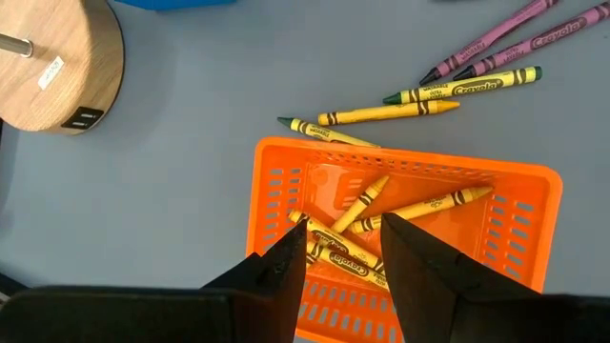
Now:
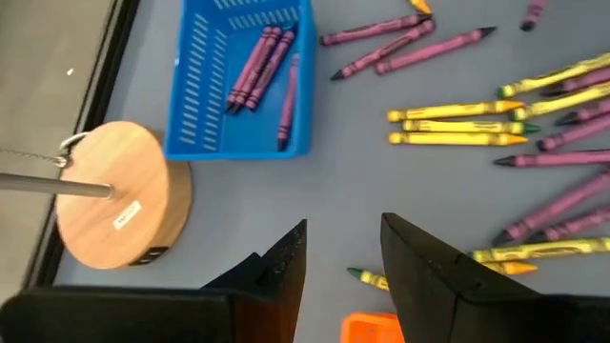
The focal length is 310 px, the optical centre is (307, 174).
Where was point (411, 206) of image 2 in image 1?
[343, 50]
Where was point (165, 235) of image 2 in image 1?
[96, 96]
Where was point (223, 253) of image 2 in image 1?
[159, 115]
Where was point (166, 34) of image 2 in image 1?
out of view
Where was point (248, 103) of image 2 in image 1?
out of view
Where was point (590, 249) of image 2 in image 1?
[511, 79]
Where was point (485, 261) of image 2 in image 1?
[410, 100]
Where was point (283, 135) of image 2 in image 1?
out of view
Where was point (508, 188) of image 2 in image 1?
[442, 23]
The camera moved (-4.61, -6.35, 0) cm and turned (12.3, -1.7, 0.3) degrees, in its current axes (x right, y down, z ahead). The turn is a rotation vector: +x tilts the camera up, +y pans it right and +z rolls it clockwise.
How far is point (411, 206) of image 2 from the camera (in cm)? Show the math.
In image 1: (343, 50)
Lens distortion: small
Corrected for the turn = (343, 50) rotated by (-12.3, 1.7, -0.3) degrees = (350, 122)
Shift in y = 122 - 206 = -84 px
Pixels from centre = 122 - 174 = -52 px
Depth = (focal length * move down - pixels from centre * move ahead) / shift = (310 * (-6.35) - (-52) * 0) / (-84) = (-1968.5 - 0) / (-84) = -1968.5 / (-84) = 23.4 cm
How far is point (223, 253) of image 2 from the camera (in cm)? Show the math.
In image 1: (159, 115)
Lens distortion: small
Corrected for the turn = (159, 115) rotated by (-12.3, 1.7, -0.3) degrees = (172, 183)
Shift in y = 183 - 253 = -70 px
Pixels from centre = 183 - 174 = 9 px
Depth = (focal length * move down - pixels from centre * move ahead) / shift = (310 * (-6.35) - 9 * 0) / (-70) = (-1968.5 - 0) / (-70) = -1968.5 / (-70) = 28.1 cm
